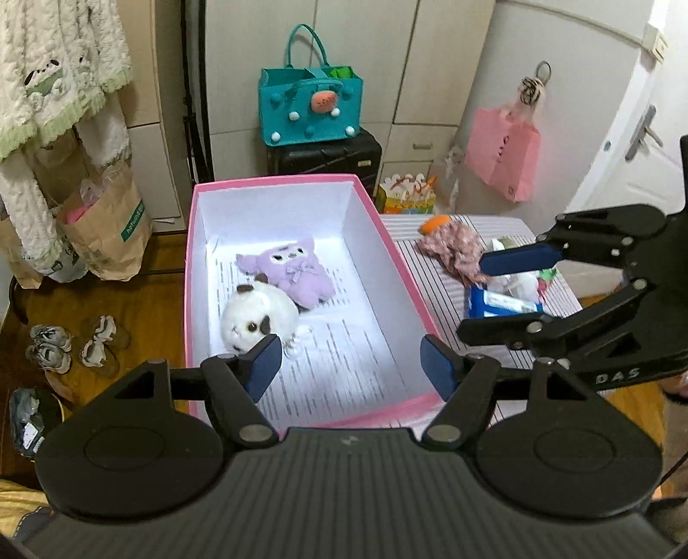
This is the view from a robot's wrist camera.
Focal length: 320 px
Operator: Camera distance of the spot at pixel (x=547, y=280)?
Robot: 45 centimetres
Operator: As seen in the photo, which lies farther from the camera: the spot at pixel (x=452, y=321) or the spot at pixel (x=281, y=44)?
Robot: the spot at pixel (x=281, y=44)
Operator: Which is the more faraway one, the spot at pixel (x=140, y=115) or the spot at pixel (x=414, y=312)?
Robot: the spot at pixel (x=140, y=115)
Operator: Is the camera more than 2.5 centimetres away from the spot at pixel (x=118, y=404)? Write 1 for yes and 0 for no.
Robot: 1
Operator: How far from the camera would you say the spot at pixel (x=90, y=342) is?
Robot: 83 centimetres
